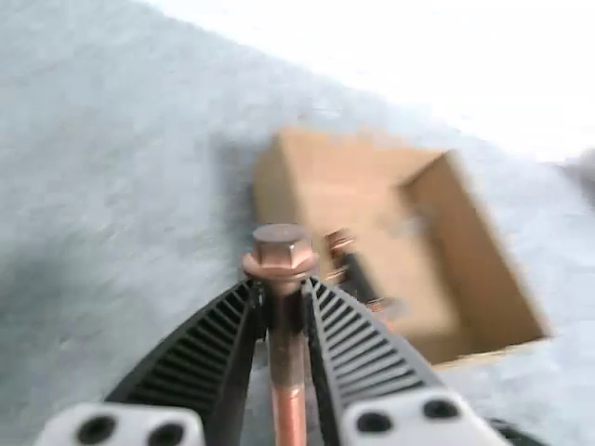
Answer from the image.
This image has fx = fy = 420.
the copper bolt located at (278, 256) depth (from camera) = 11.0 centimeters
